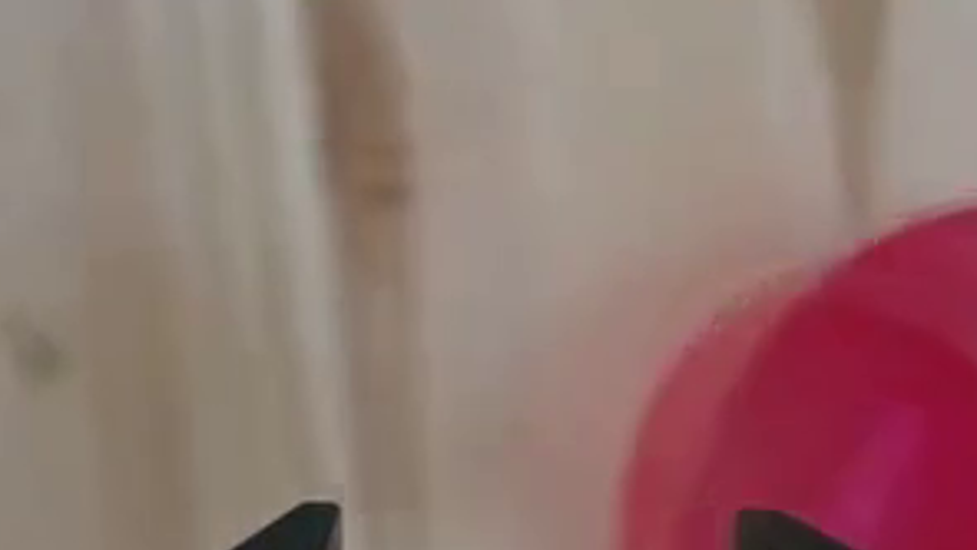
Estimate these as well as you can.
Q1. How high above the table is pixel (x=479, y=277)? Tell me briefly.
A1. Relative to the table, the height of pixel (x=479, y=277) is 0.0cm.

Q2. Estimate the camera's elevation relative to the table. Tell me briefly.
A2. The camera is 19.0cm above the table.

